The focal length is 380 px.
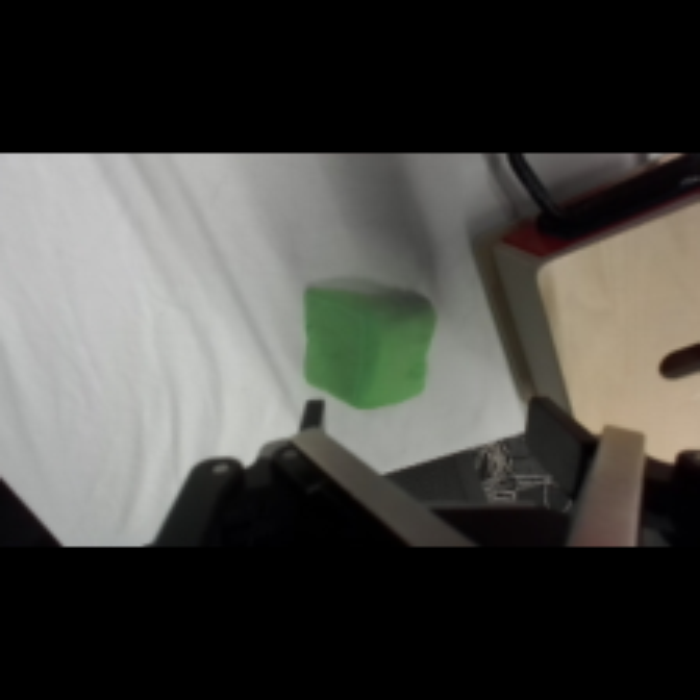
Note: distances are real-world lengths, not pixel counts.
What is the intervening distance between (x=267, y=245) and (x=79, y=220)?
138 mm

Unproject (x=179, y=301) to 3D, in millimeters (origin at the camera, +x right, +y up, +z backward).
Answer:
(-135, 42, -298)

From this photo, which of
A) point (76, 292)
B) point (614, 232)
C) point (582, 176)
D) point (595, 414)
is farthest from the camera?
point (76, 292)

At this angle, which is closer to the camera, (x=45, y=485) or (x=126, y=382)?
(x=126, y=382)

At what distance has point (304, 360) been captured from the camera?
0.312 meters

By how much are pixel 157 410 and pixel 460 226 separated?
29.6 centimetres

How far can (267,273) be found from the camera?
287 millimetres

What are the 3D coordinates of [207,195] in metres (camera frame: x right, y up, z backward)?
(-0.101, 0.113, -0.267)

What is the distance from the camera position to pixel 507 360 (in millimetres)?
310

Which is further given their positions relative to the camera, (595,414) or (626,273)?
(595,414)

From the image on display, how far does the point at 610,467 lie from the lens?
93 millimetres

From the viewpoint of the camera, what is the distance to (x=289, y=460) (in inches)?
4.10

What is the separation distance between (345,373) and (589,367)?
5.98 inches

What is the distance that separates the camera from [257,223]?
0.896 feet

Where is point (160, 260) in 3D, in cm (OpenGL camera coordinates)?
(-14.4, 7.1, -28.6)

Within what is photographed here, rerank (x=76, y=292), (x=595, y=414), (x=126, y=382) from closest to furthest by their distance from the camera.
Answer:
(x=595, y=414) → (x=76, y=292) → (x=126, y=382)

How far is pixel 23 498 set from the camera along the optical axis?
0.382 m

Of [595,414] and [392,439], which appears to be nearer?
[595,414]

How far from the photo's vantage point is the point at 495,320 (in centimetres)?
29.7

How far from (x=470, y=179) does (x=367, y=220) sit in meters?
0.074

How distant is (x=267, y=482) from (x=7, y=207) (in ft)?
1.042

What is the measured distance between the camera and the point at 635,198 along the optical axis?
19.8cm

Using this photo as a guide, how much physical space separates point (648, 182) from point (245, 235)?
0.246 meters
